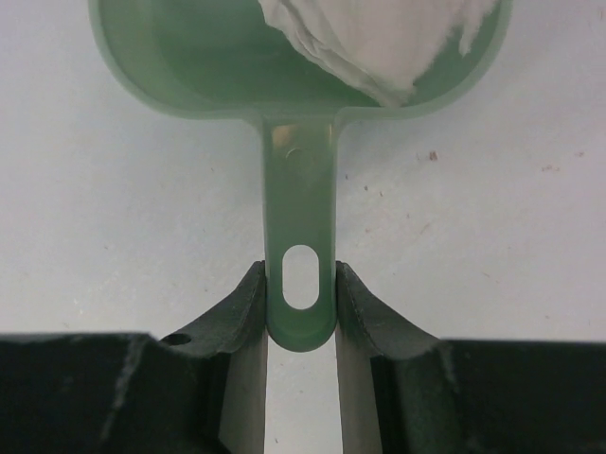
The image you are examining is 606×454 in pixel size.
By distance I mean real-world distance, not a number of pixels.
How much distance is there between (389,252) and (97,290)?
6.21 inches

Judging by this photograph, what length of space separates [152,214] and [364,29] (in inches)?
4.98

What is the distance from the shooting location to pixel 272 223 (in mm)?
134

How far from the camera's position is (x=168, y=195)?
0.179 m

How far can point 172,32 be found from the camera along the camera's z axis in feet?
0.511

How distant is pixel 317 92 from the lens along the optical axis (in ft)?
0.510

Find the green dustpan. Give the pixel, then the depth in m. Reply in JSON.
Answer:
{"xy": [189, 66], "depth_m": 0.159}

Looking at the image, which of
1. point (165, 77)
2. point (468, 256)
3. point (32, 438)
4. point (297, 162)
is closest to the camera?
point (32, 438)

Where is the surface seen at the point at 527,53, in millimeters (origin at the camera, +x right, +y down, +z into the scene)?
(95, -76, 157)

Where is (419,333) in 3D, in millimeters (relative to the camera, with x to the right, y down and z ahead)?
(25, 23, 80)

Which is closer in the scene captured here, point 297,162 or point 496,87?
point 297,162

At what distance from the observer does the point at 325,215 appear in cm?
13.4

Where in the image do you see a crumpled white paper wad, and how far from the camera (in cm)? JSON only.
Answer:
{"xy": [369, 38], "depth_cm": 13.7}

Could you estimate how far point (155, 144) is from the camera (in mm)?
170

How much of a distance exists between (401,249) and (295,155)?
8.8 centimetres

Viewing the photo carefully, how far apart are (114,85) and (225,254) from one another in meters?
0.092

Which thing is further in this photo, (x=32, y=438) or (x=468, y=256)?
(x=468, y=256)

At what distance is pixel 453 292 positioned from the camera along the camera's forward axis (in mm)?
201

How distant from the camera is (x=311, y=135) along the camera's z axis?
12.9 centimetres
